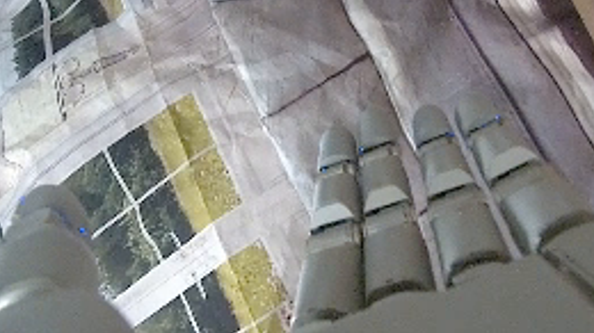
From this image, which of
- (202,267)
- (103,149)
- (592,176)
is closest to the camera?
(592,176)

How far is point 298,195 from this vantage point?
1.912 feet

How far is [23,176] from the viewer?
2.289 ft

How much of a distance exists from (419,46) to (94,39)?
448 millimetres

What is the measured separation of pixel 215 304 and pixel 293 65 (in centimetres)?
27.6

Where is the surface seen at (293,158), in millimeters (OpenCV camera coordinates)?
(-2, -8, 590)

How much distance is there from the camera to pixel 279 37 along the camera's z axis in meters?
0.65

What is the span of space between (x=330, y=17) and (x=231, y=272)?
0.31m

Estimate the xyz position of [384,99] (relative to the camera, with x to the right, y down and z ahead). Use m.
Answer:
(0.107, -0.073, 0.599)

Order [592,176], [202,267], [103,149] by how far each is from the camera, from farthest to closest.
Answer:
[103,149] → [202,267] → [592,176]

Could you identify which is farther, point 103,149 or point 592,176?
point 103,149

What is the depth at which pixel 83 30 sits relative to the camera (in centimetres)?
76.5

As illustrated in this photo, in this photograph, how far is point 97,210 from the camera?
25.79 inches

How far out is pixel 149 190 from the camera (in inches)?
24.88

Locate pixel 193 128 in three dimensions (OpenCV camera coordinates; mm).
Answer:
(-123, -41, 629)

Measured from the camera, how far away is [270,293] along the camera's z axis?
0.57 meters

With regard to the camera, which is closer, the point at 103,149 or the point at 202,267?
the point at 202,267

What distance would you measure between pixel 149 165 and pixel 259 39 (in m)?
0.20

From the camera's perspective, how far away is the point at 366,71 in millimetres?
601

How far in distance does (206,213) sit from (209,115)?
11.1cm

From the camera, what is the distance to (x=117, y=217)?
646 millimetres

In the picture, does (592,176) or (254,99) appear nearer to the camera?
(592,176)

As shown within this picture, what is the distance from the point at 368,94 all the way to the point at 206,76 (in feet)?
0.68
